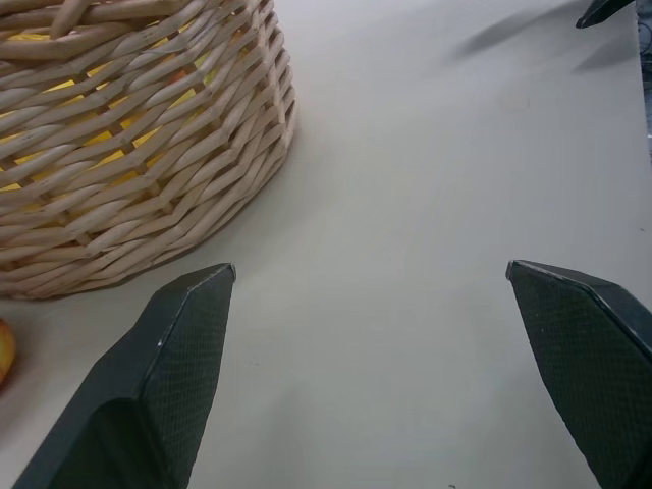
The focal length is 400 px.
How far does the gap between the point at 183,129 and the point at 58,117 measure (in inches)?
1.59

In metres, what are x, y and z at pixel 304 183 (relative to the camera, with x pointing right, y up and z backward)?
(-0.011, 0.033, -0.212)

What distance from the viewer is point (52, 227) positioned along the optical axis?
0.157 metres

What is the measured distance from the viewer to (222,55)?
0.154 metres

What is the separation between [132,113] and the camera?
13.9 cm

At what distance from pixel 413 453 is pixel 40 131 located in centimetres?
15.2

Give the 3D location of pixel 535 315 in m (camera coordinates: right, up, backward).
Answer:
(0.048, -0.016, -0.091)

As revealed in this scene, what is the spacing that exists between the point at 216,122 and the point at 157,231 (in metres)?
0.052

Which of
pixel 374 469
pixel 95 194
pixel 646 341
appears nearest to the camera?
pixel 646 341

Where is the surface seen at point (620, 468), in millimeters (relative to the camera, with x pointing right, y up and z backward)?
(47, -36, -64)

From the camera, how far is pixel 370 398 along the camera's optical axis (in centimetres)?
12.4

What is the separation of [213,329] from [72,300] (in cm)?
13.9

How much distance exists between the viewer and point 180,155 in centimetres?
15.6

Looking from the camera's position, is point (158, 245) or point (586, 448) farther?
point (158, 245)

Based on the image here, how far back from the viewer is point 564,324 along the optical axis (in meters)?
0.079

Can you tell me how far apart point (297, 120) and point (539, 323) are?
0.199 meters

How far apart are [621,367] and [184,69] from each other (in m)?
0.152

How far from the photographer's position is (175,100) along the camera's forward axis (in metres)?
0.146

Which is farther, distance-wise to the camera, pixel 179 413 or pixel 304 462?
pixel 304 462

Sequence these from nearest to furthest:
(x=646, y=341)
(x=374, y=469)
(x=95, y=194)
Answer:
(x=646, y=341)
(x=374, y=469)
(x=95, y=194)

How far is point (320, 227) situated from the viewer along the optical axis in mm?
189

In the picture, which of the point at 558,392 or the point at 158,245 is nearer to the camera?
the point at 558,392

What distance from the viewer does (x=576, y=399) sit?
0.246 feet
